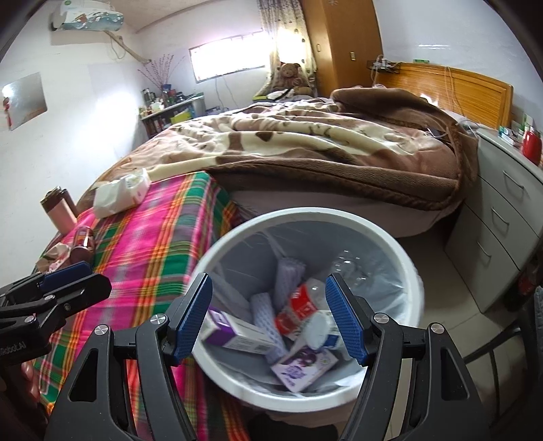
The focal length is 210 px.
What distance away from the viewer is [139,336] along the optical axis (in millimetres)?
60

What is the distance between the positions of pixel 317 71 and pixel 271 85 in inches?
22.55

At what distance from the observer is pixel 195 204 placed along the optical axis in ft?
1.180

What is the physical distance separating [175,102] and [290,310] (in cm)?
267.9

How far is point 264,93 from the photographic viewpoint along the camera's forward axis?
2093 millimetres

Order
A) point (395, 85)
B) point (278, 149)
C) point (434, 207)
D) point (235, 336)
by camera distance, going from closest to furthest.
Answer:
point (235, 336) → point (434, 207) → point (278, 149) → point (395, 85)

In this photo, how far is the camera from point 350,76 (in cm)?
142.9

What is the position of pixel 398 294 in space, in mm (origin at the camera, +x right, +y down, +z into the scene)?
(136, 71, 177)

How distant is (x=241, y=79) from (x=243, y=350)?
2.749 meters

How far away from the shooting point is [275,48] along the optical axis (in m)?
1.755

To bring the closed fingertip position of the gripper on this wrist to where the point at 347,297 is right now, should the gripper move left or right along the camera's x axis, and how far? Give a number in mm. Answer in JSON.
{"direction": "right", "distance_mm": 36}

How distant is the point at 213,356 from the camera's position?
0.513ft

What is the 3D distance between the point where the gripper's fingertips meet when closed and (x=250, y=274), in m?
0.179

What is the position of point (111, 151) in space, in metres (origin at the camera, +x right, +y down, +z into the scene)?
(-1.476, -0.715, 1.511)

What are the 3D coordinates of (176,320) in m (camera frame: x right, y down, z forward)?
(-0.036, 0.038, 0.073)

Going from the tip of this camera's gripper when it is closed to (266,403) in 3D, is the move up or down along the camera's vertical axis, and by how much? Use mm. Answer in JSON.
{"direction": "down", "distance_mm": 92}

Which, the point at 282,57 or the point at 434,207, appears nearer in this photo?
the point at 434,207

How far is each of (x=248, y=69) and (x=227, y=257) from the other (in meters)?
2.653

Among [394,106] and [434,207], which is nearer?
[434,207]

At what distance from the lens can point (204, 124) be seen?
125.8 cm

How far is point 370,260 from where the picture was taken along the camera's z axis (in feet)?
0.767

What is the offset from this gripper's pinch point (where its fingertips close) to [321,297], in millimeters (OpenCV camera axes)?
(66, 51, 109)

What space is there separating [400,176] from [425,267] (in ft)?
1.630

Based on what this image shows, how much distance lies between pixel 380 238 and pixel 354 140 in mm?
474

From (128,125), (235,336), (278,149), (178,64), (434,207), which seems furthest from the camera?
(178,64)

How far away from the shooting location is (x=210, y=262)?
24.1 centimetres

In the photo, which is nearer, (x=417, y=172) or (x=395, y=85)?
(x=417, y=172)
